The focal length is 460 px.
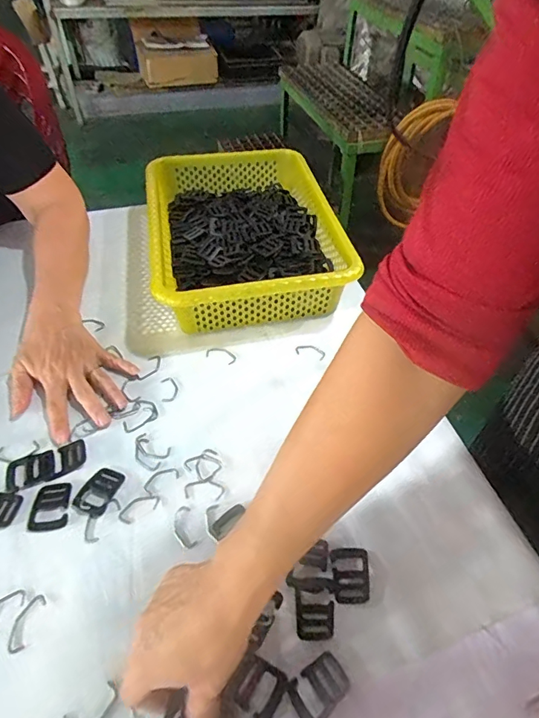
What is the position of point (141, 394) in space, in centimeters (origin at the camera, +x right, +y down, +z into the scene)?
(-14.2, 3.7, 54.0)

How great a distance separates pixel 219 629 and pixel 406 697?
0.555 feet

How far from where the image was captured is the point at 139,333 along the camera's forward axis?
604 mm

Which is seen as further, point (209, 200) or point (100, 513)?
point (209, 200)

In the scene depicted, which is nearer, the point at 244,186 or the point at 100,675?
the point at 100,675

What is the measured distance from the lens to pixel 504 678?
362 mm

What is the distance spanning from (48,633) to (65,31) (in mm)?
2774

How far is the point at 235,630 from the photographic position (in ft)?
0.99

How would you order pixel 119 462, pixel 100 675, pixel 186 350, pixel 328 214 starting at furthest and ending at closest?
pixel 328 214
pixel 186 350
pixel 119 462
pixel 100 675

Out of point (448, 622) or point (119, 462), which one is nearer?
point (448, 622)

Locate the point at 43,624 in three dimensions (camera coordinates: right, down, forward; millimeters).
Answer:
(-174, 203, 400)

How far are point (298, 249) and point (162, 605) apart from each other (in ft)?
1.52

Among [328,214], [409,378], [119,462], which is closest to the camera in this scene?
[409,378]

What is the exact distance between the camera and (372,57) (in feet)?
6.37

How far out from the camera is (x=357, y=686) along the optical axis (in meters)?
0.37

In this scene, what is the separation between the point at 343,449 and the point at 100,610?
26.3cm

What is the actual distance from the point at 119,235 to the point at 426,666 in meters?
0.67

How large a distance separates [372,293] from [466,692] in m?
0.31

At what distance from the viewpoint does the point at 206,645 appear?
1.001 ft

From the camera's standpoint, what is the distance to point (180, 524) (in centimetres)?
44.6

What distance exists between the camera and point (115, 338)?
0.59 meters

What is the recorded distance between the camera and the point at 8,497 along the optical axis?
0.46 meters

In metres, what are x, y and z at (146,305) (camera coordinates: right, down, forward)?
(-0.166, -0.077, 0.638)
